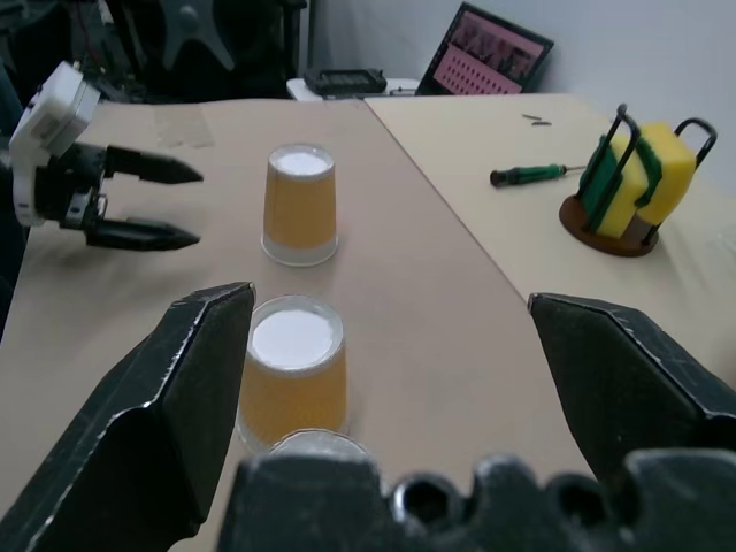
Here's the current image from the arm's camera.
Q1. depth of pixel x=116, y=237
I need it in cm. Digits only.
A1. 33.8

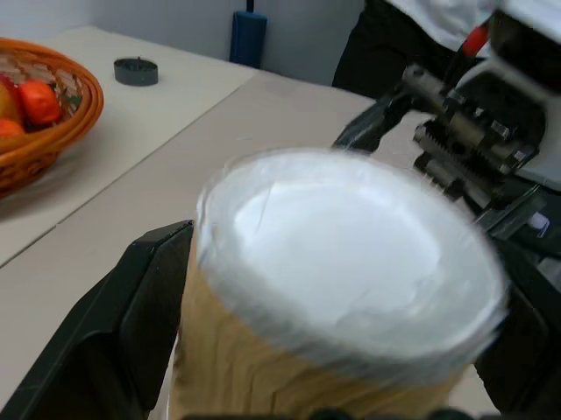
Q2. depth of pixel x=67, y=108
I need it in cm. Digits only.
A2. 34.4

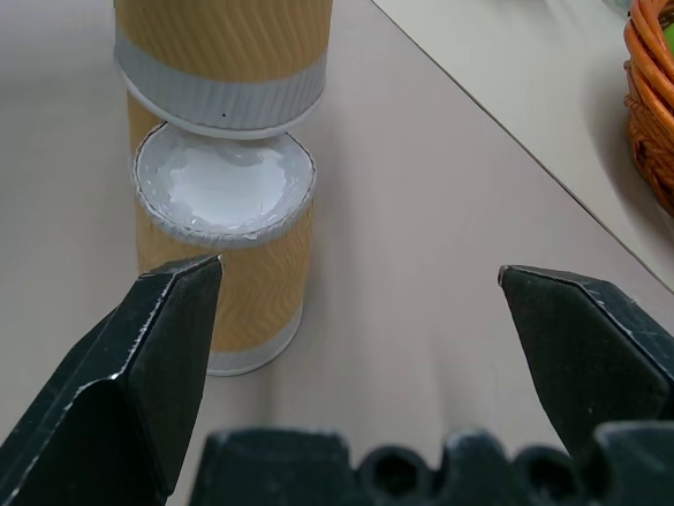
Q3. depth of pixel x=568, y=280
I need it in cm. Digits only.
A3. 7.9

